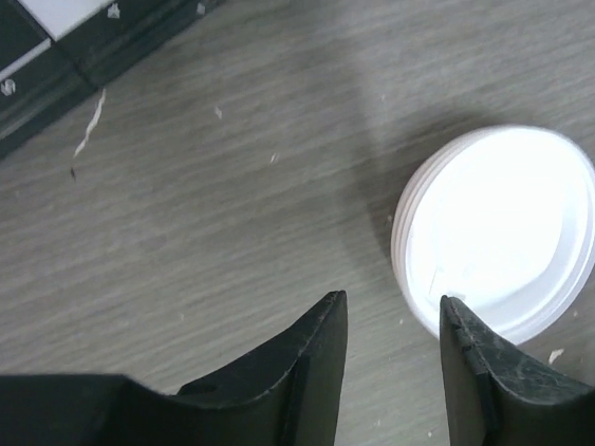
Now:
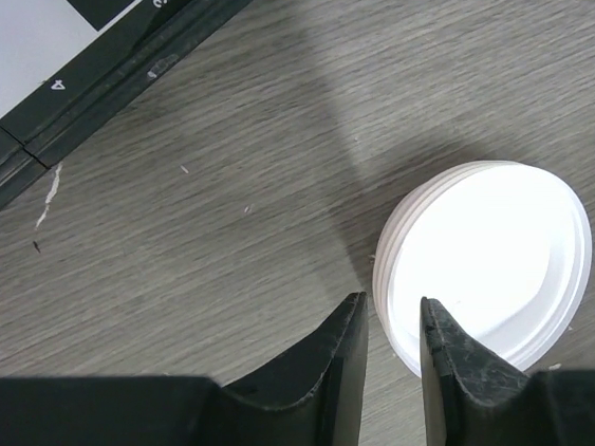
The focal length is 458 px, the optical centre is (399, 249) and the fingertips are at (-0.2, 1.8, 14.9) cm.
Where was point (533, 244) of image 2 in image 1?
[545, 217]
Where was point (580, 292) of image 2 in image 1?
[587, 271]
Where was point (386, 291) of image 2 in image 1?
[403, 252]
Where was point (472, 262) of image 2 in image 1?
[486, 228]
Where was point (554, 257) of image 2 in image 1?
[565, 231]
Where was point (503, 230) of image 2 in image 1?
[517, 200]
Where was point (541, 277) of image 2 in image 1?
[550, 253]
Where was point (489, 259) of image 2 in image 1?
[502, 227]
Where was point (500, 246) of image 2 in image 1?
[513, 215]
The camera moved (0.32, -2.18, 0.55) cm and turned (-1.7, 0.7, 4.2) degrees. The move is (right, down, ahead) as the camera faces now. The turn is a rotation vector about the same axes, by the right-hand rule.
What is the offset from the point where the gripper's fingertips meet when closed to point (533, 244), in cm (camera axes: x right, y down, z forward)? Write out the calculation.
Match in image 1: (545, 217)
Lens distortion: small
Without the rotation = (545, 217) rotated by (1.7, -0.7, -4.2) degrees = (536, 193)
Parallax in y = 193 - 244 = -51 px
Pixels from centre = 193 - 249 = -56 px
Depth = (focal length × move down - pixels from centre × move ahead) / parallax = (458 × (-2.18) - (-56) × 0.55) / (-51) = (-998.44 - (-30.8)) / (-51) = -967.64 / (-51) = 19.0 cm
Right of the camera = (x - centre x) × depth / focal length = (533 - 399) × 19.0 / 458 = 5.6 cm
Down from the camera = (y - centre y) × depth / focal length = (244 - 249) × 19.0 / 458 = -0.2 cm
Offset = (right, down, depth) - fingertips = (5.6, -0.2, 19.0) - (-0.2, 1.8, 14.9) = (5.8, -2.0, 4.1) cm
Would closing now pinch that exact spot? no
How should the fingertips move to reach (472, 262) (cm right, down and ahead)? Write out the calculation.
Match in image 1: (486, 228)
Lens distortion: small
Without the rotation = (486, 228) rotated by (1.7, -0.7, -4.2) degrees = (478, 208)
Parallax in y = 208 - 262 = -54 px
Pixels from centre = 208 - 249 = -41 px
Depth = (focal length × move down - pixels from centre × move ahead) / parallax = (458 × (-2.18) - (-41) × 0.55) / (-54) = (-998.44 - (-22.55)) / (-54) = -975.89 / (-54) = 18.1 cm
Right of the camera = (x - centre x) × depth / focal length = (472 - 399) × 18.1 / 458 = 2.9 cm
Down from the camera = (y - centre y) × depth / focal length = (262 - 249) × 18.1 / 458 = 0.5 cm
Offset = (right, down, depth) - fingertips = (2.9, 0.5, 18.1) - (-0.2, 1.8, 14.9) = (3.1, -1.3, 3.2) cm
Would closing now pinch that exact spot? no
